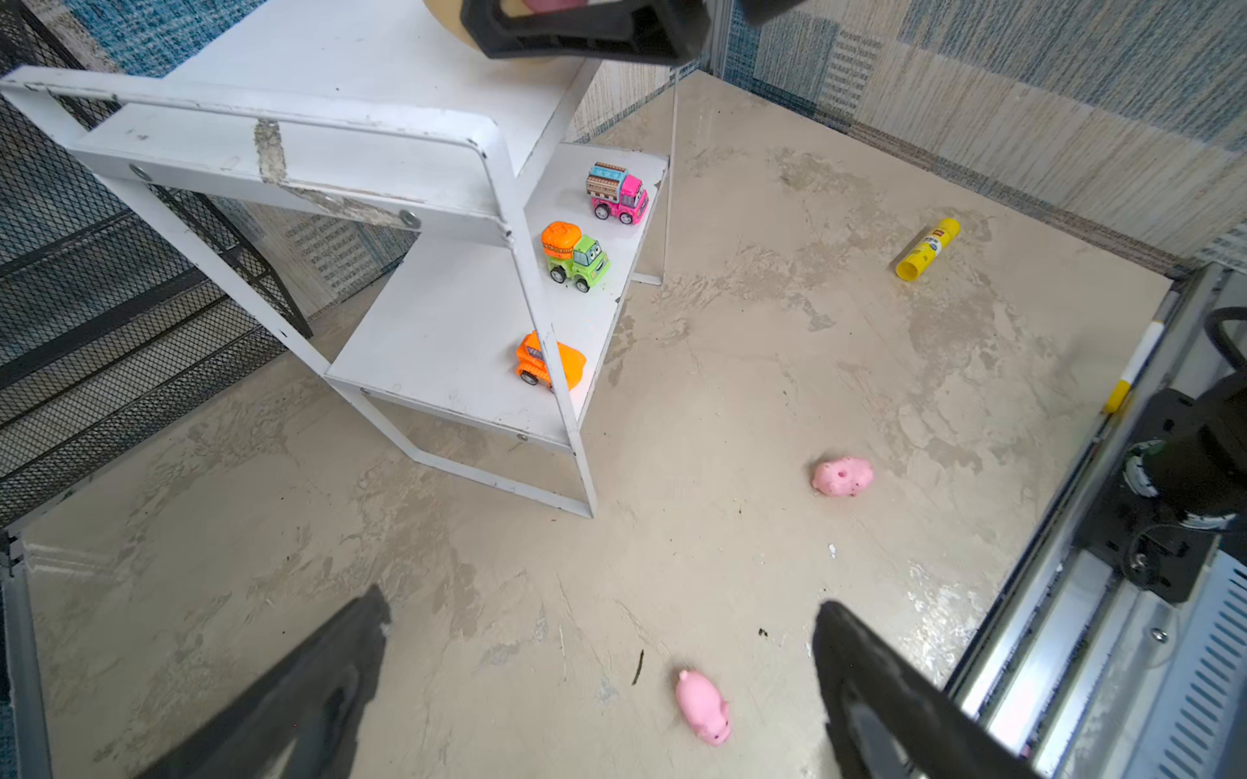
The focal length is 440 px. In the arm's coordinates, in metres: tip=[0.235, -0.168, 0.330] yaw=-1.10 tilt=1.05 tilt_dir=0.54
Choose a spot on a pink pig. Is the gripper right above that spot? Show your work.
Pink pig: pixel (703, 707)
Going straight down, the gripper lands at: (637, 668)
Offset right in the picture ≈ 0.048 m
Offset up in the picture ≈ -0.023 m
Picture right, in the arm's axes = (cos(yaw), sin(yaw)) = (cos(-1.10), sin(-1.10)) = (0.454, -0.891)
Picture up, in the arm's axes = (-sin(yaw), cos(yaw)) = (0.891, 0.454)
Move = offset right * picture right + offset up * picture up = 0.048 * (0.454, -0.891) + (-0.023) * (0.891, 0.454) = (0.001, -0.053) m
Target = tip + move = (0.235, -0.168) + (0.001, -0.053) = (0.236, -0.221) m
Distance to move = sqrt(0.001^2 + (-0.053)^2) = 0.053 m
Lined up (within 0.02 m)? 0.053 >= 0.02, so no
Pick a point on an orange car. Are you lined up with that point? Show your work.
Orange car: pixel (530, 369)
Going straight down, the gripper lands at: (637, 668)
Offset right in the picture ≈ -0.058 m
Offset up in the picture ≈ 0.156 m
Picture right, in the arm's axes = (cos(yaw), sin(yaw)) = (cos(-1.10), sin(-1.10)) = (0.454, -0.891)
Picture up, in the arm's axes = (-sin(yaw), cos(yaw)) = (0.891, 0.454)
Move = offset right * picture right + offset up * picture up = -0.058 * (0.454, -0.891) + 0.156 * (0.891, 0.454) = (0.113, 0.123) m
Target = tip + move = (0.235, -0.168) + (0.113, 0.123) = (0.348, -0.045) m
Distance to move = sqrt(0.113^2 + 0.123^2) = 0.167 m
Lined up (within 0.02 m)? 0.167 >= 0.02, so no
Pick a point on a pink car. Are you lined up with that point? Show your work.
Pink car: pixel (621, 198)
Going straight down, the gripper lands at: (637, 668)
Offset right in the picture ≈ 0.009 m (as if seen from straight overhead; perspective puts the point's pixel left of the landing spot)
Offset up in the picture ≈ 0.304 m
Picture right, in the arm's axes = (cos(yaw), sin(yaw)) = (cos(-1.10), sin(-1.10)) = (0.454, -0.891)
Picture up, in the arm's axes = (-sin(yaw), cos(yaw)) = (0.891, 0.454)
Move = offset right * picture right + offset up * picture up = 0.009 * (0.454, -0.891) + 0.304 * (0.891, 0.454) = (0.275, 0.130) m
Target = tip + move = (0.235, -0.168) + (0.275, 0.130) = (0.510, -0.038) m
Distance to move = sqrt(0.275^2 + 0.130^2) = 0.304 m
Lined up (within 0.02 m)? 0.304 >= 0.02, so no
